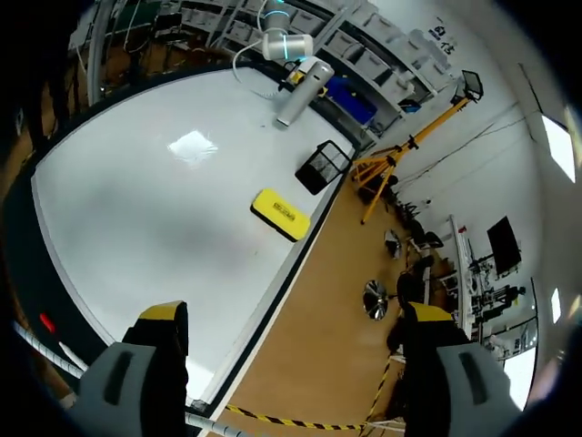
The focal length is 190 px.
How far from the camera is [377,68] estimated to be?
3.962ft

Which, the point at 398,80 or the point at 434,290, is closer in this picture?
the point at 398,80

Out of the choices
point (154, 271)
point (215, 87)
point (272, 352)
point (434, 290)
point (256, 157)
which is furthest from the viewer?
point (434, 290)

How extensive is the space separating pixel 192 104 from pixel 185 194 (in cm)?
28.3

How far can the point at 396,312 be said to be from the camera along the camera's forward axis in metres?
1.614

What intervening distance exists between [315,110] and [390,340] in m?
1.868

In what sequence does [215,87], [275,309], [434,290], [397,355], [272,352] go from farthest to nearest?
[434,290]
[397,355]
[272,352]
[215,87]
[275,309]

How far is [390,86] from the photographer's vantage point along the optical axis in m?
1.293

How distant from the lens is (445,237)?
1972 mm

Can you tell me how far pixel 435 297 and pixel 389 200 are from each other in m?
1.625

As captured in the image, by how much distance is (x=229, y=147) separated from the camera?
1.244ft

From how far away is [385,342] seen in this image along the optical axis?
1.369 meters

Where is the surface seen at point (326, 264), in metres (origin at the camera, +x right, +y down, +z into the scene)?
(0.236, 0.314, 1.415)

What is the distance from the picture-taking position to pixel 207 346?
0.683ft

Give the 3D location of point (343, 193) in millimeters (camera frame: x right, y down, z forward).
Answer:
(490, -303, 1920)

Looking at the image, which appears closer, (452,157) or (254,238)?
(254,238)

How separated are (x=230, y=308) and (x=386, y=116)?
243.1 centimetres

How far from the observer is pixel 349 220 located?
1778mm

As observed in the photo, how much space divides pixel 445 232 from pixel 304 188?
10.835 ft

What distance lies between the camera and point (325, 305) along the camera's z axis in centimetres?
125.0

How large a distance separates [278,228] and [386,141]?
2279 millimetres

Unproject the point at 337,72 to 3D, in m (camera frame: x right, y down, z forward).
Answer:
(0.414, -1.480, 1.427)
